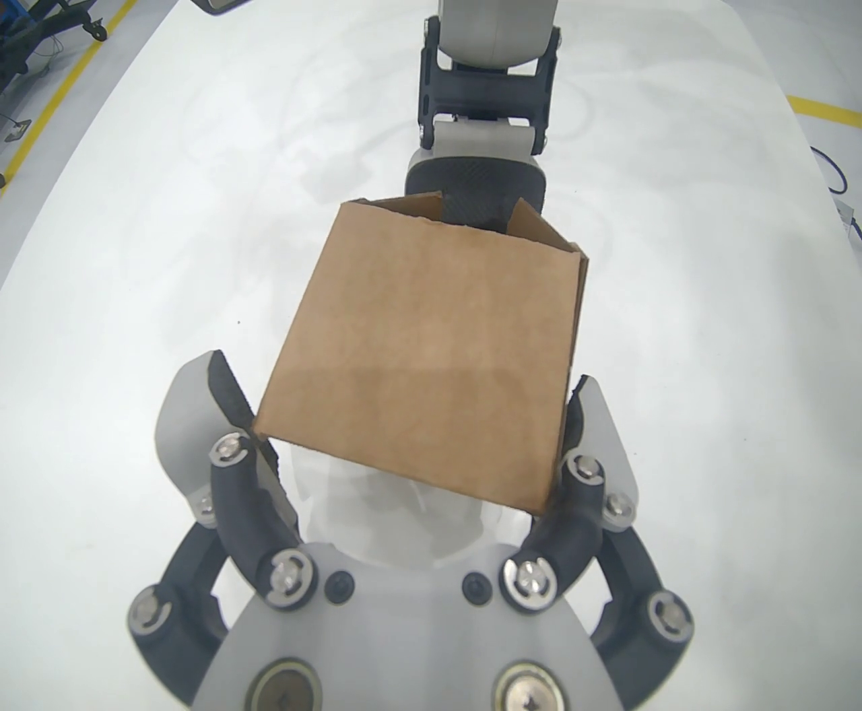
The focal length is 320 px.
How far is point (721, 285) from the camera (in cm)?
18.3
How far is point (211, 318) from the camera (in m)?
0.186
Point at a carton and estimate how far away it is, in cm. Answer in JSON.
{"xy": [432, 350], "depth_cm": 9.0}
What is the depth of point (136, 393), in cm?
17.4
